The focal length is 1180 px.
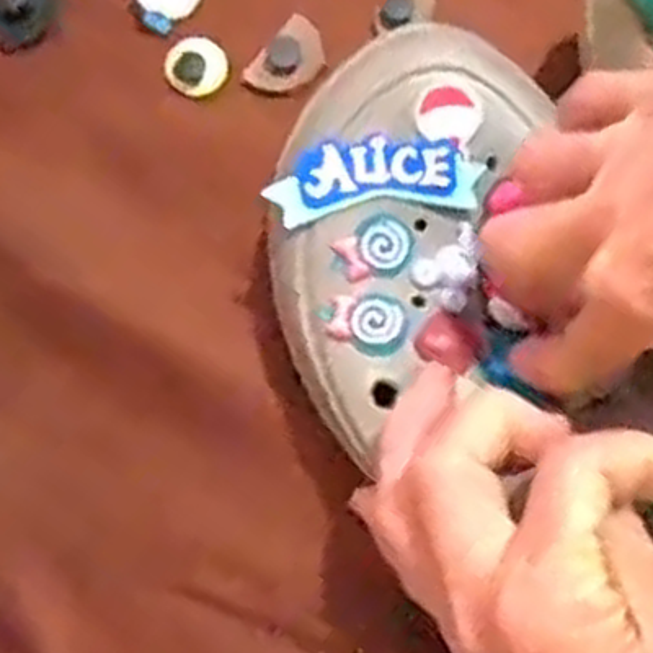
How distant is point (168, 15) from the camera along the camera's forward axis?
0.433 metres

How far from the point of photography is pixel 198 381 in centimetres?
41.2

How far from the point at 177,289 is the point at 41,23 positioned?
0.368ft

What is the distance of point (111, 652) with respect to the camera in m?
0.383

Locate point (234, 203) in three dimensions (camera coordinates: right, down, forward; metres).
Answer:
(-0.032, -0.043, 0.423)

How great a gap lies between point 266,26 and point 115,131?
0.218ft

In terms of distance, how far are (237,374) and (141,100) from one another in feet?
0.354

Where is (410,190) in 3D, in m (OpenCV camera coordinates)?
(0.025, -0.041, 0.355)

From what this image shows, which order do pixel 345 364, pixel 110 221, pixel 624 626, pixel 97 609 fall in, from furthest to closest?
pixel 110 221, pixel 97 609, pixel 345 364, pixel 624 626

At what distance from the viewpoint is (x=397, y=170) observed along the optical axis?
35.5 centimetres

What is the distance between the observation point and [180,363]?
0.416 m

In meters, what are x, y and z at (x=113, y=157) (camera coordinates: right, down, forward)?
(-0.075, -0.060, 0.438)

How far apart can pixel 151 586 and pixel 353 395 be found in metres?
0.099

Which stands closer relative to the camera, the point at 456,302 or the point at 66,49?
the point at 456,302

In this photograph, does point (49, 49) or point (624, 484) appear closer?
point (624, 484)

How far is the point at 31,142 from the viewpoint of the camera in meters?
0.447

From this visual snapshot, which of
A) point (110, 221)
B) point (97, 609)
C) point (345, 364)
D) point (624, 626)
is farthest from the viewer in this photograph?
point (110, 221)

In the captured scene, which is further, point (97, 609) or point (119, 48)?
point (119, 48)

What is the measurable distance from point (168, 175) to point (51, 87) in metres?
0.056

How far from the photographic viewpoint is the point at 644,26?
354 mm

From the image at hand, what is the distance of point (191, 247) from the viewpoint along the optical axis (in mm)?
424

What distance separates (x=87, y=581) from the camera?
1.288 ft

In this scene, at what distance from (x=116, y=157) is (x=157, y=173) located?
1.7 centimetres
